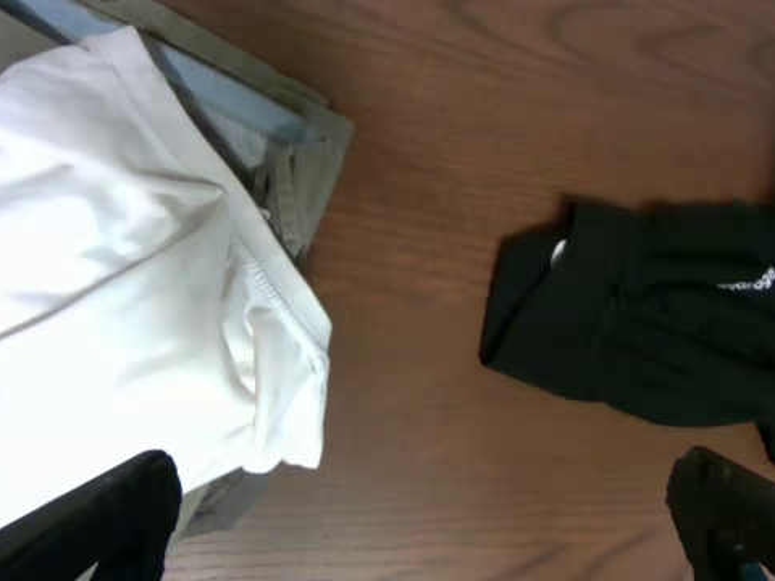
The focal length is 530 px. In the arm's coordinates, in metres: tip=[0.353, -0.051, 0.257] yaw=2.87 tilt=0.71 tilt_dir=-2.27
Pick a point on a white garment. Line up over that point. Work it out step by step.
White garment: pixel (68, 276)
Spot straight below the gripper: (303, 416)
Offset right in the picture ≈ -0.106 m
Offset up in the picture ≈ 0.061 m
Picture right, in the arm's axes = (cos(yaw), sin(yaw)) = (cos(2.87), sin(2.87)) = (-0.963, 0.268)
Picture up, in the arm's axes = (-sin(yaw), cos(yaw)) = (-0.268, -0.963)
Move = offset right × picture right + offset up × picture up = -0.106 × (-0.963, 0.268) + 0.061 × (-0.268, -0.963) = (0.086, -0.087) m
New position = tip + move = (0.353, -0.051) + (0.086, -0.087) = (0.439, -0.138) m
Length of the move = √(0.086² + (-0.087)²) = 0.122 m
Lined up already (within 0.02 m)? 0.122 ≥ 0.02, so no
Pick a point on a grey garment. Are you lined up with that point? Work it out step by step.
Grey garment: pixel (302, 162)
Spot straight below the gripper: (303, 416)
Offset right in the picture ≈ -0.009 m
Offset up in the picture ≈ 0.129 m
Picture right, in the arm's axes = (cos(yaw), sin(yaw)) = (cos(2.87), sin(2.87)) = (-0.963, 0.268)
Picture up, in the arm's axes = (-sin(yaw), cos(yaw)) = (-0.268, -0.963)
Move = offset right × picture right + offset up × picture up = -0.009 × (-0.963, 0.268) + 0.129 × (-0.268, -0.963) = (-0.026, -0.127) m
New position = tip + move = (0.353, -0.051) + (-0.026, -0.127) = (0.327, -0.178) m
Length of the move = √((-0.026)² + (-0.127)²) = 0.130 m
Lined up (within 0.02 m)? 0.130 ≥ 0.02, so no
